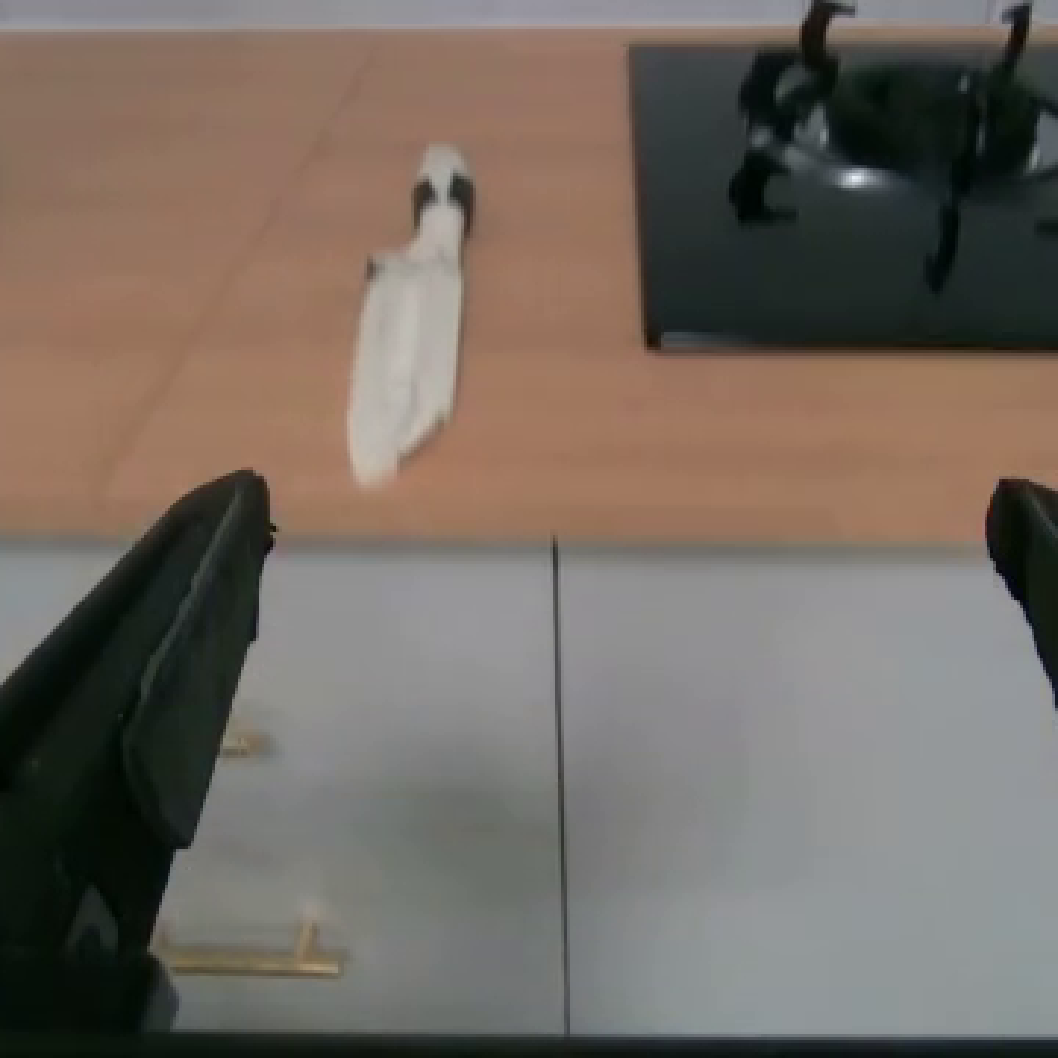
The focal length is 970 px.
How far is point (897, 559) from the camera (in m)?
0.384
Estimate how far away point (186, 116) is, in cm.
58.0
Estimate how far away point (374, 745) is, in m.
0.502
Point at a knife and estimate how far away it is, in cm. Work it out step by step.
Location: (412, 312)
Edges: (361, 311), (464, 321)
Apparent span = √((464 - 361)² + (321 - 311)²) = 103 px
Physical span ≈ 4.5 cm
Distance from the camera = focal length × physical span / apparent span = 970 × 4.5 / 103 = 42.4 cm
